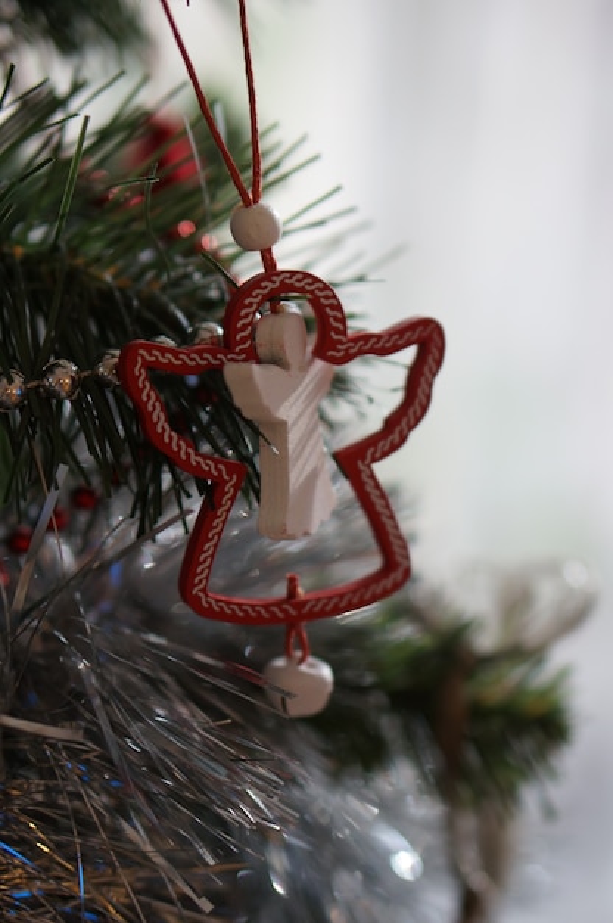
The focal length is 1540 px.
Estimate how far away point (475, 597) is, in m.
0.391
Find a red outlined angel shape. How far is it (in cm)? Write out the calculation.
Pixel: (235, 471)
Edges: (282, 624), (291, 270)
Apparent size = sqrt((291 - 282)^2 + (624 - 270)^2) = 354 px
Real size ≈ 6.3 cm
Depth = focal length * real size / apparent size = 1540 * 6.3 / 354 = 27.4 cm
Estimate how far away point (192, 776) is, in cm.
26.3
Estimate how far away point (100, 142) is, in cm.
29.1
